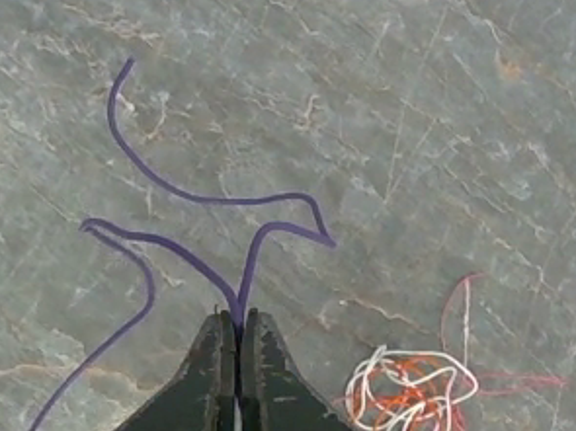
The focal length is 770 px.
Measured in 3D, the distance from point (481, 426) to point (180, 182) is 25.0 cm.
From the viewpoint of this photo, point (557, 328) is 51.3 cm away.
Point (254, 98) and point (557, 328) are 25.6 cm apart.
